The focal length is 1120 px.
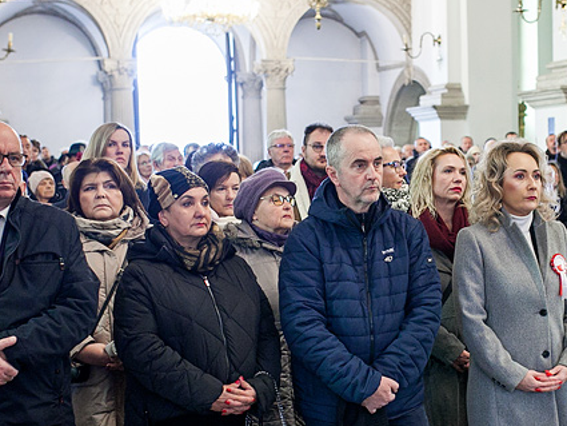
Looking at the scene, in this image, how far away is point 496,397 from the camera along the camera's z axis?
355cm

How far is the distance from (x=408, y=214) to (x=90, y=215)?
118 centimetres

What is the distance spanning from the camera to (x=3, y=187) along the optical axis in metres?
3.36

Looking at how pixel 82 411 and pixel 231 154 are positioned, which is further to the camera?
pixel 231 154

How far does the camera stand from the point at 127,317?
3.49 meters

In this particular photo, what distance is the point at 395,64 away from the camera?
2146 cm

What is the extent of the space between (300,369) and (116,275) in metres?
0.89

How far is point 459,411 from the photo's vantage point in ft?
12.7

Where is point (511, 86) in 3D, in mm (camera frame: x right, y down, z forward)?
(3274, -1824, 15918)

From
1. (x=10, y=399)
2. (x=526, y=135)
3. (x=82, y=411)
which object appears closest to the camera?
(x=10, y=399)

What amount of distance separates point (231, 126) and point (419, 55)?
23.1 ft

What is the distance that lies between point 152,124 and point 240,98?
2419 millimetres

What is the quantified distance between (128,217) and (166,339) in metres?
0.85

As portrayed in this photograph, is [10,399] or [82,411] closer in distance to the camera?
[10,399]

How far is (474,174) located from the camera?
12.4 feet

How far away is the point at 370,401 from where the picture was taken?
3359 millimetres

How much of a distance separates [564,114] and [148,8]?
29.3ft

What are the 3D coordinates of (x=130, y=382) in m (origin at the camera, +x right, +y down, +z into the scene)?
(-0.49, 0.54, 3.61)

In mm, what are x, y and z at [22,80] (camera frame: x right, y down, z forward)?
(-5094, -2578, 22711)

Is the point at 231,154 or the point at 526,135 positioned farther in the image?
the point at 526,135

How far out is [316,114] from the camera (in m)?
23.7

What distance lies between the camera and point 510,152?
3675 mm

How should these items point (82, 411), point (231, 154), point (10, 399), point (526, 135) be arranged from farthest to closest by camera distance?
point (526, 135)
point (231, 154)
point (82, 411)
point (10, 399)
